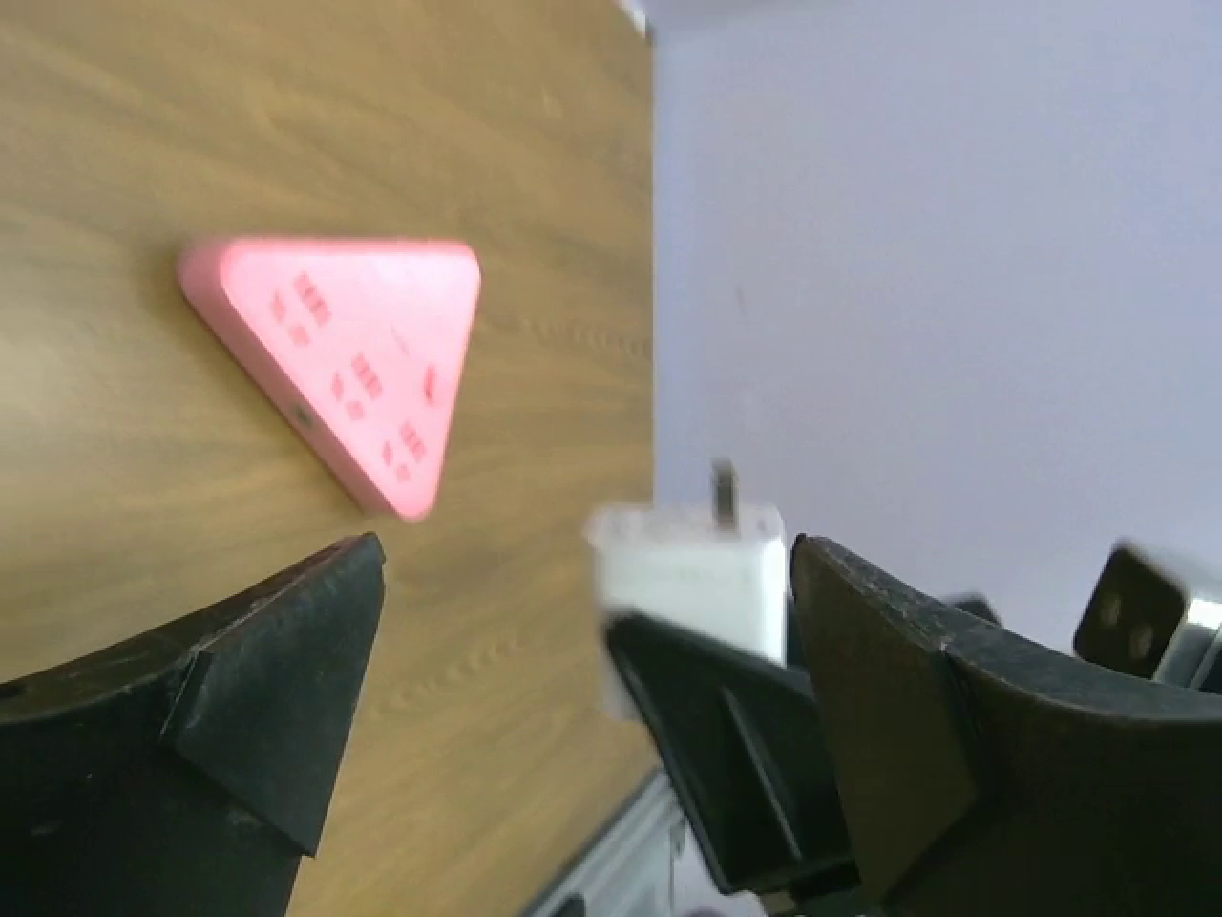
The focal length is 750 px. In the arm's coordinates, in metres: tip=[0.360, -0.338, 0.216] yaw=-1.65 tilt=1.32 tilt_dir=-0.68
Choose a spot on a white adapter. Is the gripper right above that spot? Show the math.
White adapter: pixel (701, 568)
Spot straight below the gripper: (11, 535)
Error right in the picture ≈ 0.059 m
Error up in the picture ≈ -0.008 m
Picture right, in the arm's axes = (cos(yaw), sin(yaw)) = (cos(-1.65), sin(-1.65)) = (-0.079, -0.997)
Picture up, in the arm's axes = (-sin(yaw), cos(yaw)) = (0.997, -0.079)
Move = error right * picture right + error up * picture up = 0.059 * (-0.079, -0.997) + (-0.008) * (0.997, -0.079) = (-0.013, -0.058) m
New position = tip + move = (0.360, -0.338) + (-0.013, -0.058) = (0.347, -0.396) m
Distance to move = sqrt((-0.013)^2 + (-0.058)^2) = 0.059 m
Lined up (within 0.02 m)? 0.059 >= 0.02, so no
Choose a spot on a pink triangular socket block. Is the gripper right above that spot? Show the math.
Pink triangular socket block: pixel (350, 333)
Spot straight below the gripper: (11, 535)
Error right in the picture ≈ 0.104 m
Error up in the picture ≈ 0.080 m
Picture right, in the arm's axes = (cos(yaw), sin(yaw)) = (cos(-1.65), sin(-1.65)) = (-0.079, -0.997)
Picture up, in the arm's axes = (-sin(yaw), cos(yaw)) = (0.997, -0.079)
Move = error right * picture right + error up * picture up = 0.104 * (-0.079, -0.997) + 0.080 * (0.997, -0.079) = (0.072, -0.110) m
New position = tip + move = (0.360, -0.338) + (0.072, -0.110) = (0.432, -0.448) m
Distance to move = sqrt(0.072^2 + (-0.110)^2) = 0.131 m
Lined up (within 0.02 m)? 0.131 >= 0.02, so no
